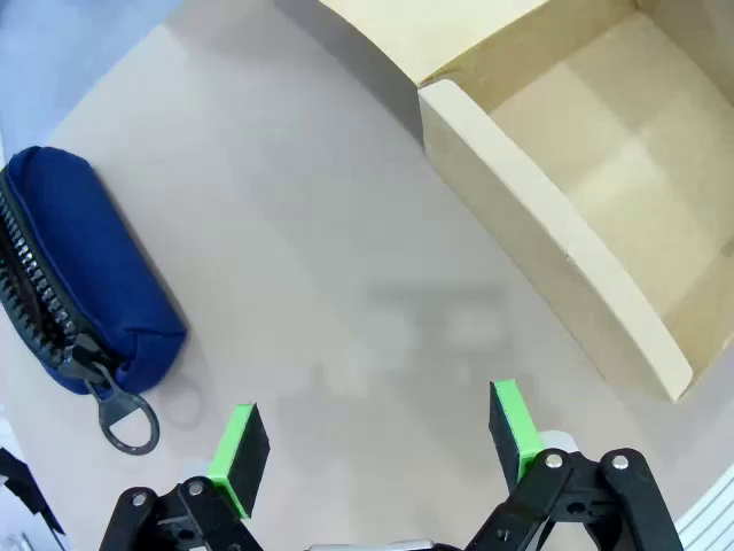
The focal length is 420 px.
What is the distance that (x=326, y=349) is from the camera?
0.257 metres

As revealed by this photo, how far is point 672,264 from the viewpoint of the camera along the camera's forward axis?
0.225 m

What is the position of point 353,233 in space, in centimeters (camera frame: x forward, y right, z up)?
(26.2, -0.9, 3.0)

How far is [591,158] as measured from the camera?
241 millimetres

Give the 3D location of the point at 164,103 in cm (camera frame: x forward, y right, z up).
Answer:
(30.1, -17.2, 15.1)

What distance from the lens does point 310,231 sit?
0.267 metres

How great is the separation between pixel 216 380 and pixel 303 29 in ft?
0.903

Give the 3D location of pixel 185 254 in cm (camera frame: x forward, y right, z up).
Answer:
(28.0, -13.2, 2.0)

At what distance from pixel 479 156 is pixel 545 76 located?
0.144m

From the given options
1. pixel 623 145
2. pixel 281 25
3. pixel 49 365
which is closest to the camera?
pixel 49 365

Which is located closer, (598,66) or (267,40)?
(598,66)

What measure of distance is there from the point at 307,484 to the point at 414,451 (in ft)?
0.244

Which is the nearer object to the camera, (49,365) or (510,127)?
(49,365)

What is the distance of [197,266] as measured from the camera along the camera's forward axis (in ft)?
0.909

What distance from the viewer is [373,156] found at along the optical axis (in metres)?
0.266

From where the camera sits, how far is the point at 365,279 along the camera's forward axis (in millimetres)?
258

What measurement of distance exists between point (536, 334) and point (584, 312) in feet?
0.174

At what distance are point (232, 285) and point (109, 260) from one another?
0.296 feet

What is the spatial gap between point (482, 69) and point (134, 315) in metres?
0.250

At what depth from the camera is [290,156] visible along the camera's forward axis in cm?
27.5

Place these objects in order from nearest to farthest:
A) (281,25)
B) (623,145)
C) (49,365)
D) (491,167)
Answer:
(491,167), (49,365), (623,145), (281,25)

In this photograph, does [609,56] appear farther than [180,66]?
No

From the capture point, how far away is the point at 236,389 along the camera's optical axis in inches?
10.37
